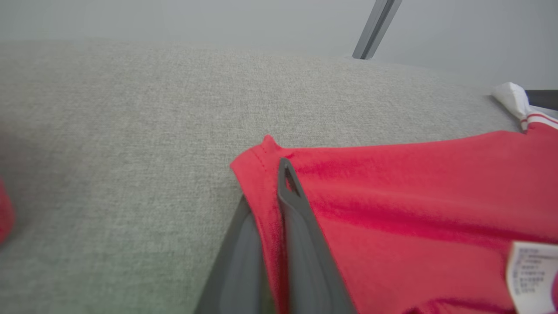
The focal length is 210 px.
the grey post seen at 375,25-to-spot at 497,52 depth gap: 7.5 centimeters
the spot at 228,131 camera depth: 13.5 centimeters
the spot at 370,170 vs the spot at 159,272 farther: The spot at 370,170
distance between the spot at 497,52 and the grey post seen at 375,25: 39.8 centimeters
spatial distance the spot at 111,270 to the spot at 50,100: 12.5 centimeters
